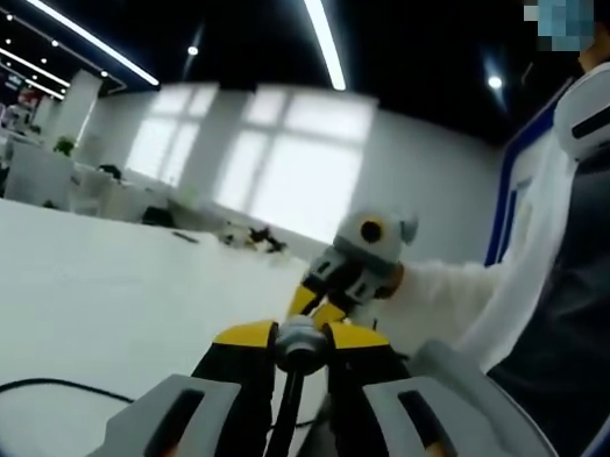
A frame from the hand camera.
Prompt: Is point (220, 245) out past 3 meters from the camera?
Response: No.

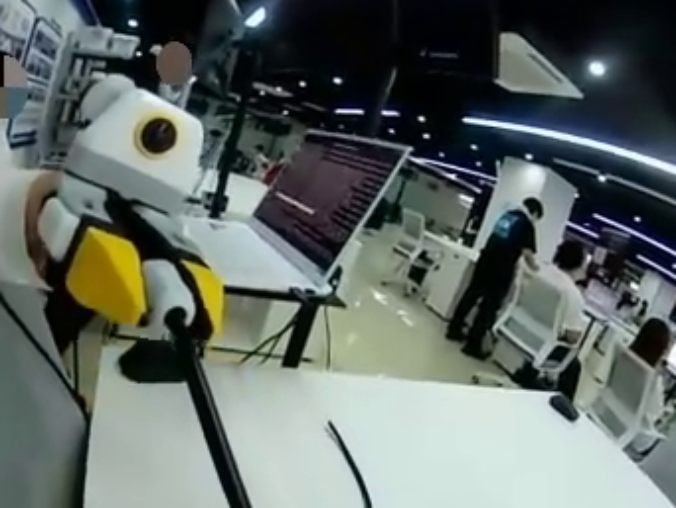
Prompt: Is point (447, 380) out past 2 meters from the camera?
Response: Yes.

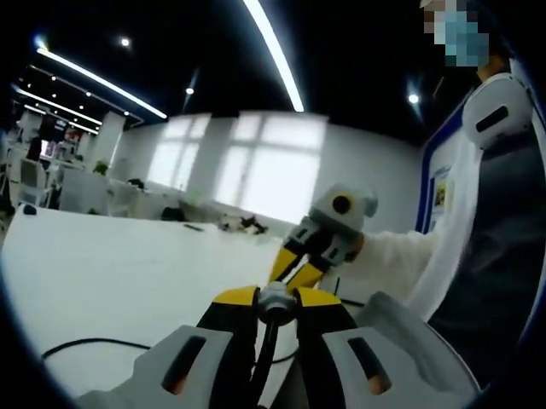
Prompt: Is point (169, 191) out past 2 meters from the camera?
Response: Yes.

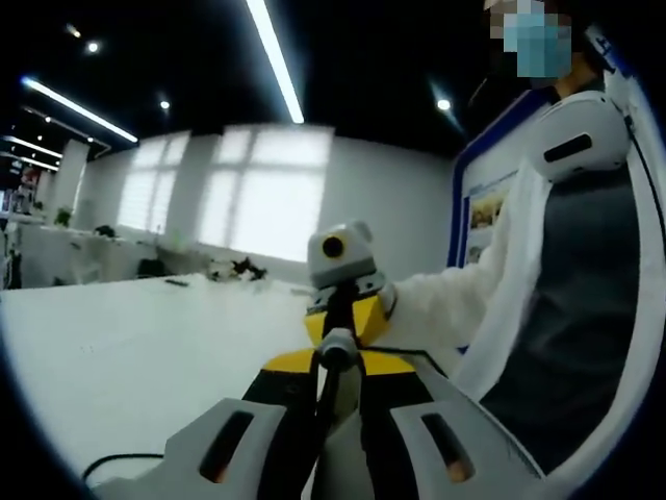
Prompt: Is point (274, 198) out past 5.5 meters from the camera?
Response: No.

